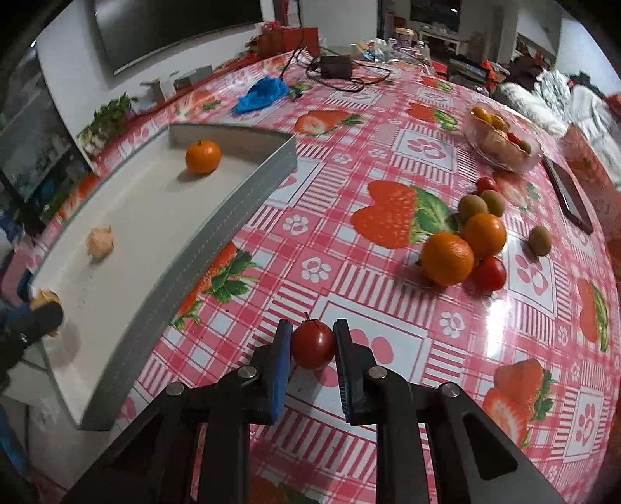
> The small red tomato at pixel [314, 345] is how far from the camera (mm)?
about 100 mm
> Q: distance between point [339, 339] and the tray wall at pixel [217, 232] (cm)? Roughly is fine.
about 10 cm
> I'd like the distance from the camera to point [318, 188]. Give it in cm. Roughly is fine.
about 19 cm
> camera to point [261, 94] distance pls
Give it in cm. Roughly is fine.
about 31 cm
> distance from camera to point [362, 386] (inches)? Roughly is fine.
about 3 in
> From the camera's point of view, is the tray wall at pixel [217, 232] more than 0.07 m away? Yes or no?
yes
